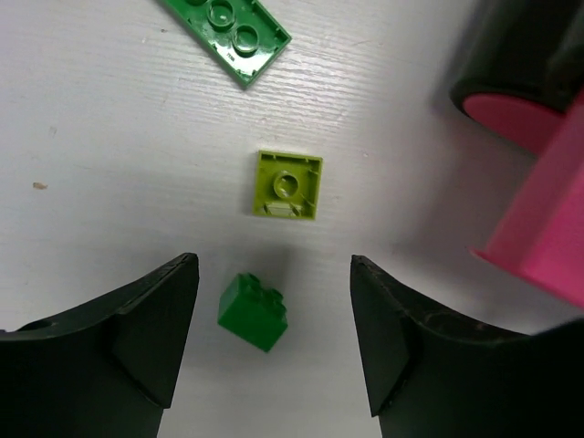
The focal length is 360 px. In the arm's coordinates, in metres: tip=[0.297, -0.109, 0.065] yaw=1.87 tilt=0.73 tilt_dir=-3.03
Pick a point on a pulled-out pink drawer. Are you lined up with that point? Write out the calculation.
Pulled-out pink drawer: pixel (547, 229)
Spot straight below the gripper: (260, 235)
Error right in the image ≈ 0.080 m
Error up in the image ≈ 0.021 m
Image right, in the arm's axes = (cos(yaw), sin(yaw)) = (cos(1.87), sin(1.87)) = (-0.295, 0.956)
Image up, in the arm's axes = (-sin(yaw), cos(yaw)) = (-0.956, -0.295)
Move = error right · image right + error up · image up = 0.080 · (-0.295, 0.956) + 0.021 · (-0.956, -0.295) = (-0.044, 0.070) m
Goal = tip + move = (0.297, -0.109) + (-0.044, 0.070) = (0.253, -0.039) m
Length of the move = √((-0.044)² + 0.070²) = 0.083 m
Lined up (within 0.02 m)? 0.083 ≥ 0.02, so no
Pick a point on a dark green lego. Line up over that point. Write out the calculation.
Dark green lego: pixel (253, 313)
Spot straight below the gripper: (260, 235)
Error right in the image ≈ -0.006 m
Error up in the image ≈ -0.034 m
Image right, in the arm's axes = (cos(yaw), sin(yaw)) = (cos(1.87), sin(1.87)) = (-0.295, 0.956)
Image up, in the arm's axes = (-sin(yaw), cos(yaw)) = (-0.956, -0.295)
Move = error right · image right + error up · image up = -0.006 · (-0.295, 0.956) + (-0.034) · (-0.956, -0.295) = (0.034, 0.004) m
Goal = tip + move = (0.297, -0.109) + (0.034, 0.004) = (0.331, -0.105) m
Length of the move = √(0.034² + 0.004²) = 0.034 m
Already lined up (within 0.02 m)? 0.034 ≥ 0.02, so no
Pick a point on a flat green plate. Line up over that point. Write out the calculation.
Flat green plate: pixel (226, 31)
Spot straight below the gripper: (260, 235)
Error right in the image ≈ -0.016 m
Error up in the image ≈ 0.103 m
Image right, in the arm's axes = (cos(yaw), sin(yaw)) = (cos(1.87), sin(1.87)) = (-0.295, 0.956)
Image up, in the arm's axes = (-sin(yaw), cos(yaw)) = (-0.956, -0.295)
Move = error right · image right + error up · image up = -0.016 · (-0.295, 0.956) + 0.103 · (-0.956, -0.295) = (-0.094, -0.046) m
Goal = tip + move = (0.297, -0.109) + (-0.094, -0.046) = (0.203, -0.155) m
Length of the move = √((-0.094)² + (-0.046)²) = 0.105 m
Already lined up (within 0.02 m)? 0.105 ≥ 0.02, so no
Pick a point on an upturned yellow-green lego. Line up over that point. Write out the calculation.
Upturned yellow-green lego: pixel (289, 182)
Spot straight below the gripper: (260, 235)
Error right in the image ≈ 0.014 m
Error up in the image ≈ 0.030 m
Image right, in the arm's axes = (cos(yaw), sin(yaw)) = (cos(1.87), sin(1.87)) = (-0.295, 0.956)
Image up, in the arm's axes = (-sin(yaw), cos(yaw)) = (-0.956, -0.295)
Move = error right · image right + error up · image up = 0.014 · (-0.295, 0.956) + 0.030 · (-0.956, -0.295) = (-0.033, 0.005) m
Goal = tip + move = (0.297, -0.109) + (-0.033, 0.005) = (0.264, -0.104) m
Length of the move = √((-0.033)² + 0.005²) = 0.033 m
Already lined up (within 0.02 m)? 0.033 ≥ 0.02, so no
